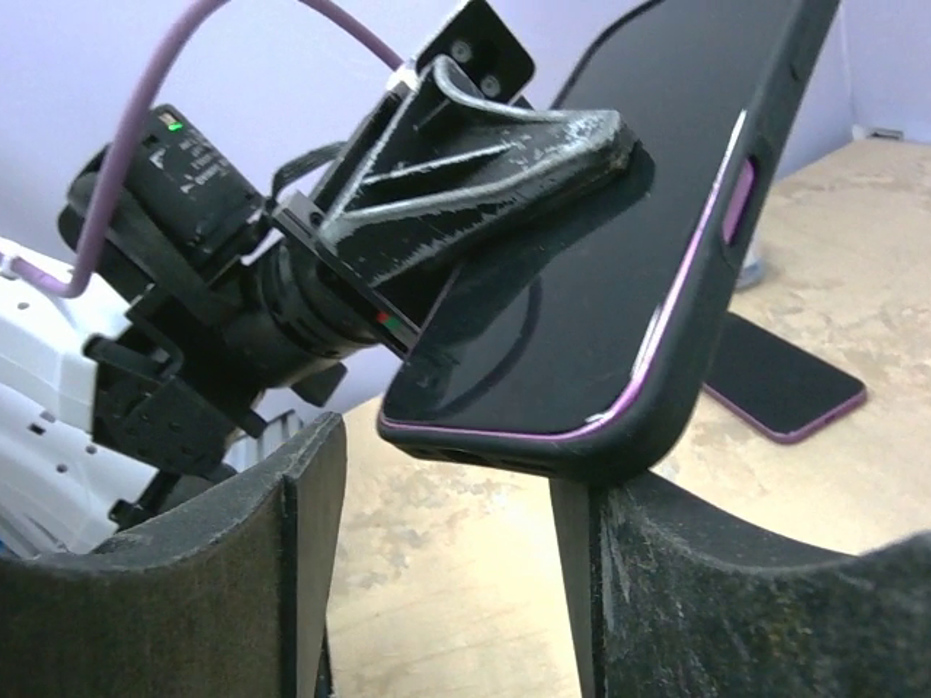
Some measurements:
For the next grasp on the purple phone at <781, 388>, shift left or shift right?
Answer:
right
The black phone case at <610, 454> on the left side of the tool? True or false?
Answer:
False.
The purple phone at <781, 388>: still ahead of the fingertips after they advance 9 cm in the direction they face? True or false?
Answer:
True.
Sideways distance, fingertips to the purple-edged dark phone at <546, 386>?
Answer:
Roughly 1.7 cm to the right for the purple-edged dark phone at <546, 386>.
